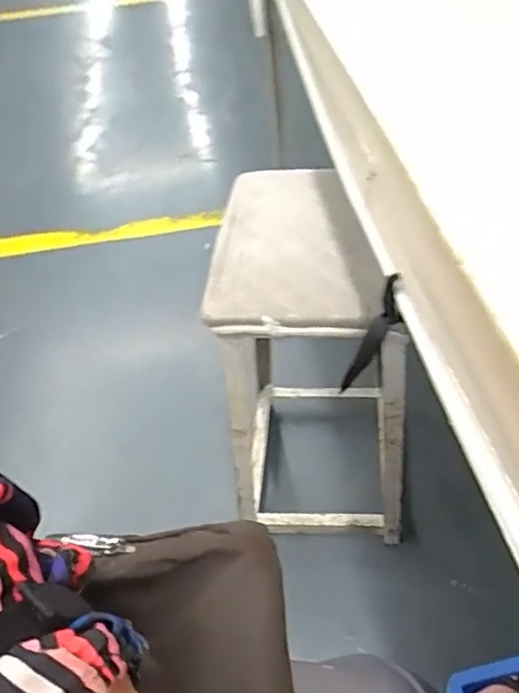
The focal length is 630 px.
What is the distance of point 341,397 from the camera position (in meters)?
1.206

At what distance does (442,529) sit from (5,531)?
0.883 meters

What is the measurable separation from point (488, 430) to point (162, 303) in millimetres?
1368

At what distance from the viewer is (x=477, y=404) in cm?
40.7

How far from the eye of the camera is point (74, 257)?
176.6 cm

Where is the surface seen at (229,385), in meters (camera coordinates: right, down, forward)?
(-0.037, 0.055, 0.794)

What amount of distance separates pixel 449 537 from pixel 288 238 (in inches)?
21.68

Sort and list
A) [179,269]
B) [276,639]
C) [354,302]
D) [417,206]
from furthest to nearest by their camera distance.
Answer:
[179,269] → [354,302] → [417,206] → [276,639]

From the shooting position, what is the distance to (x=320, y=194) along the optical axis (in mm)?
889

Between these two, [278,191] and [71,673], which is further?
[278,191]

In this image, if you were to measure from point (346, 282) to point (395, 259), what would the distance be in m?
0.207

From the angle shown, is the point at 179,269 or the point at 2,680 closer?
the point at 2,680

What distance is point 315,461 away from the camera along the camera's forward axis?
1230 millimetres

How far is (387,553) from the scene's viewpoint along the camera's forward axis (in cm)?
100.7

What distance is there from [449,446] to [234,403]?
1.499 feet

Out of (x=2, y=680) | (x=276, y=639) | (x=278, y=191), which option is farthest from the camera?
(x=278, y=191)

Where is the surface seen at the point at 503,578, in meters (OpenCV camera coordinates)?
(0.375, 0.358, 0.907)

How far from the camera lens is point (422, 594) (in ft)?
3.079

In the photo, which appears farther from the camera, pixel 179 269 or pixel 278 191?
pixel 179 269

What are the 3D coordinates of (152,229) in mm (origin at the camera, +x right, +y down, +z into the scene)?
(-295, -315, 1842)

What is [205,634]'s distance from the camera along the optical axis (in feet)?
0.995

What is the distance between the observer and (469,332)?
38.9cm

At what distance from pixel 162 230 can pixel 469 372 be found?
1.546 meters
